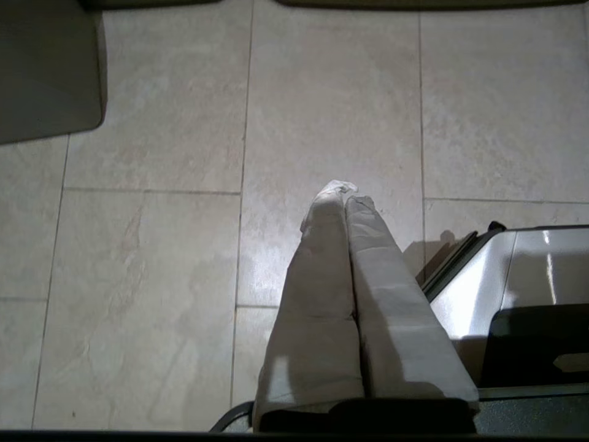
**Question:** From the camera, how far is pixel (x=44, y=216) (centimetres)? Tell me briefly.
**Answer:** It's roughly 79.3cm from the lens.

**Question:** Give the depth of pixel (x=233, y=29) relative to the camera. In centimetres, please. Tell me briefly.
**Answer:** It's about 81.4cm away.

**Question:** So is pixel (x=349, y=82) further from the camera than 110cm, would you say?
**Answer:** Nope.

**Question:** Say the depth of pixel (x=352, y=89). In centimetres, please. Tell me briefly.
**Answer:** I'd say 77.2cm.

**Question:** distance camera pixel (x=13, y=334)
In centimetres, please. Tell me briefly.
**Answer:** Estimated at 77.0cm.

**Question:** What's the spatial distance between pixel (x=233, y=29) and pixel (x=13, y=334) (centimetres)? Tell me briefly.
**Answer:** The distance is about 73.5cm.

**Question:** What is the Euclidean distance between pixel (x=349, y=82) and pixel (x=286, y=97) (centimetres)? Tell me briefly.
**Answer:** I'd say 12.6cm.

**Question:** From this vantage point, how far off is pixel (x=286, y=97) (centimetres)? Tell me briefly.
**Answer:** 78.0cm or so.

